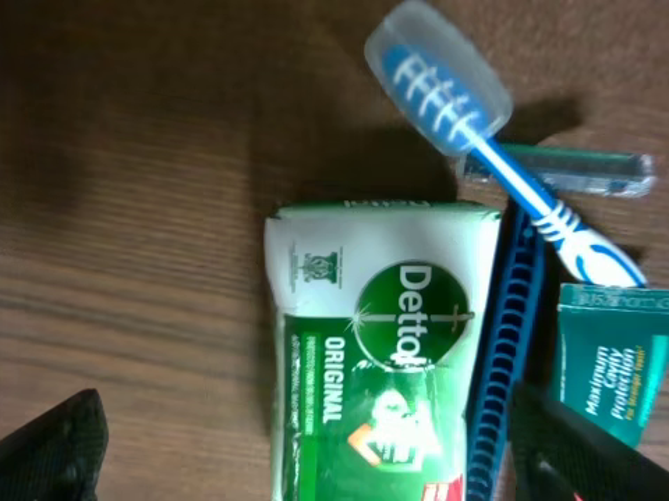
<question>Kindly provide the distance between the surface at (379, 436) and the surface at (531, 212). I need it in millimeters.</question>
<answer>Around 70 mm.</answer>
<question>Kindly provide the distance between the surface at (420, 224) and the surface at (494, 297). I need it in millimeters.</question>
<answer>Around 41 mm.</answer>
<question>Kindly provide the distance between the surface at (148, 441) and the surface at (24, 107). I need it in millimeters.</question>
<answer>Around 113 mm.</answer>
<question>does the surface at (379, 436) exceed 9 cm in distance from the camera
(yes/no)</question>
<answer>Yes.</answer>
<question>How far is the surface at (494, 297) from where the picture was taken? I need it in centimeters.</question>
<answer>Around 14 cm.</answer>
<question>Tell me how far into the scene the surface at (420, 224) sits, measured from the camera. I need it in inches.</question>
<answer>Around 4 in.</answer>
